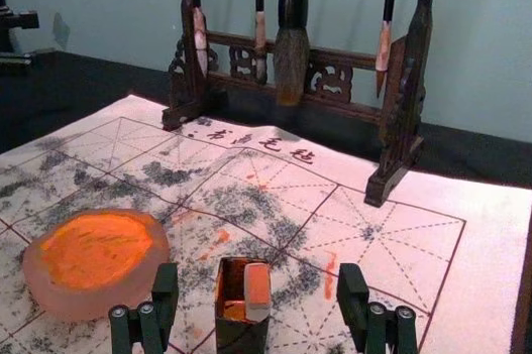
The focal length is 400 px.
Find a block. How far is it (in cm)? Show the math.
Pixel: (257, 285)
Edge pixels: (243, 292), (271, 292)
Span in the image = 271 - 243 = 28 px
True span ≈ 1.2 cm
Distance = focal length · true span / span in the image = 400 · 1.2 / 28 = 17.1 cm
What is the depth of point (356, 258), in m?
0.269
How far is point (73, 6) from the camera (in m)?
0.747
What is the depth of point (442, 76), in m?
0.412
